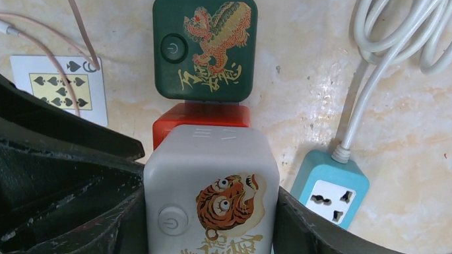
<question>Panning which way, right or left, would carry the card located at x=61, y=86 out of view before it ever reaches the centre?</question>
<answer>right</answer>
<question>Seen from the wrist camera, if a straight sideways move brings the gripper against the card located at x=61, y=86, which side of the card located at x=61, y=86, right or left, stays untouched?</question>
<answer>left</answer>
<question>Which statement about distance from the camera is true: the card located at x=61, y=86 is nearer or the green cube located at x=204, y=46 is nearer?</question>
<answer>the green cube is nearer</answer>
